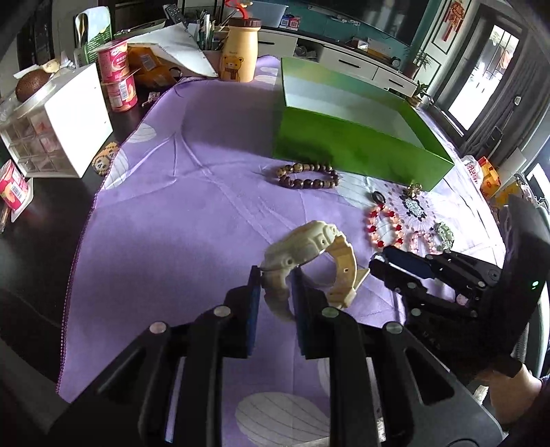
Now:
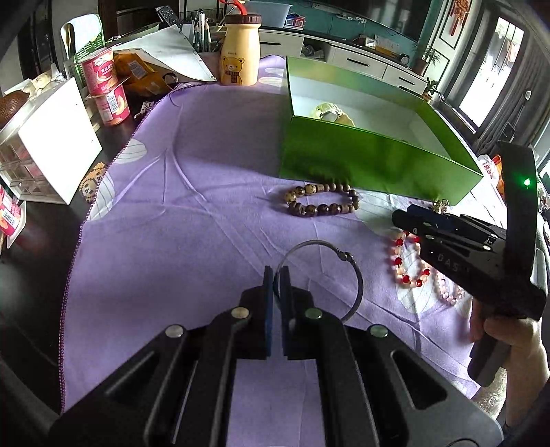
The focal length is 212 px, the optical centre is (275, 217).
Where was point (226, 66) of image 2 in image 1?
[227, 64]
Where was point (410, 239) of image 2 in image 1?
[384, 213]
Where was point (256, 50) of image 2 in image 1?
[255, 51]
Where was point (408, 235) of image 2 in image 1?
[382, 209]
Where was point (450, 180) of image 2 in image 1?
[424, 168]
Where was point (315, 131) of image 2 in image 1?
[304, 122]
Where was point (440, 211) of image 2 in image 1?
[414, 194]
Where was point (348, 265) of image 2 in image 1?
hidden
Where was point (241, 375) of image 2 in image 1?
hidden
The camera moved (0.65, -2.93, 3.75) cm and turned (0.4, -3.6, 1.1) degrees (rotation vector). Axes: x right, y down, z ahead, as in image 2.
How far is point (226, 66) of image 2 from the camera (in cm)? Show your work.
Same point in image 1: (227, 64)
Lens distortion: too large to triangulate
Estimated depth ≈ 28.7 cm
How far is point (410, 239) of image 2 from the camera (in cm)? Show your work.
Same point in image 1: (384, 213)
Lens distortion: too large to triangulate
Estimated depth ≈ 19.1 cm
